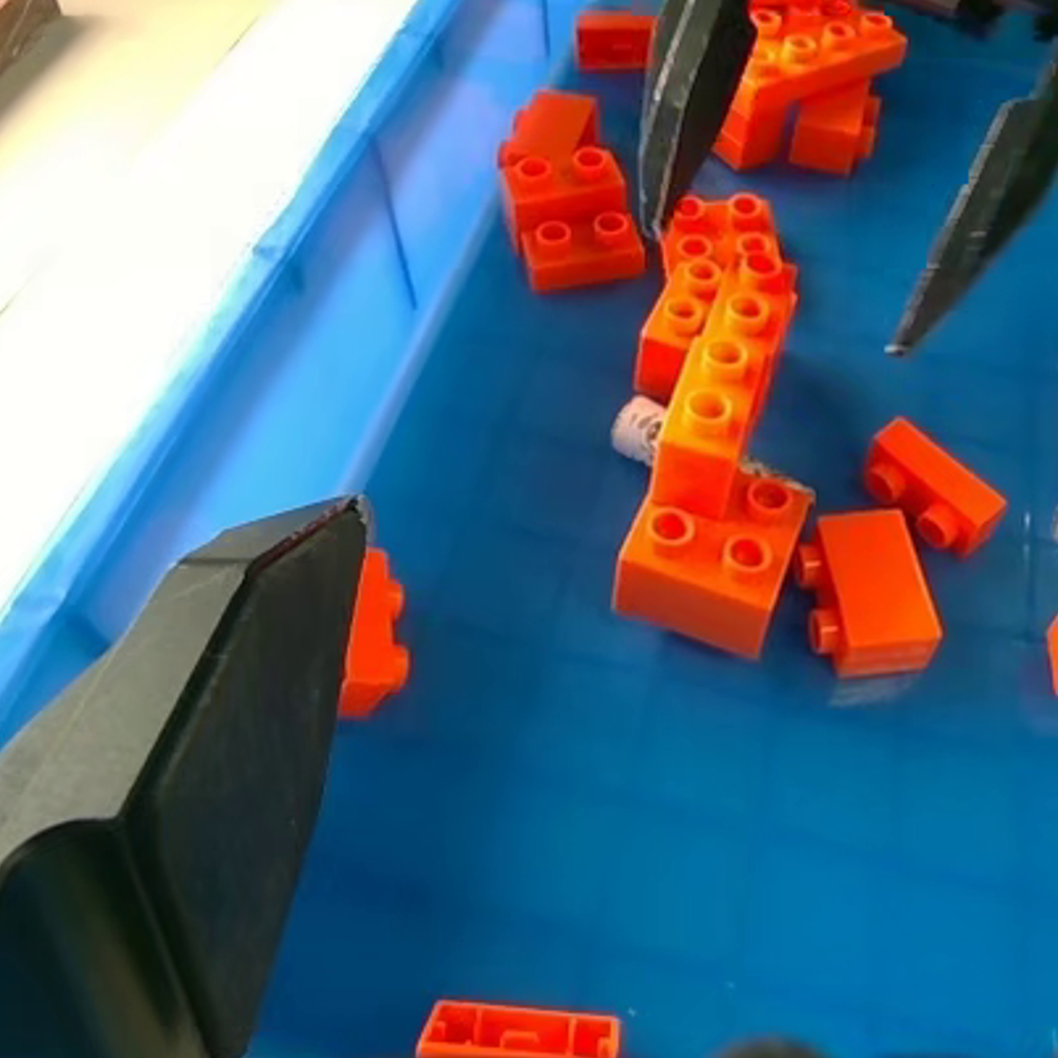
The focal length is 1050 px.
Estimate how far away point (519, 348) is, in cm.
25.0
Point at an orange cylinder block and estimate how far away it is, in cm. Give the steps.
Position in the image: (875, 622)
Edges: (852, 514), (882, 672)
Size in the image = sqrt((882 - 852)**2 + (672 - 514)**2) = 161 px
Physical size ~ 3.2 cm
Depth = focal length * physical size / size in the image = 1050 * 3.2 / 161 = 20.9 cm
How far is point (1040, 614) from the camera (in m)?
0.212
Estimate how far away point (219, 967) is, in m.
0.068
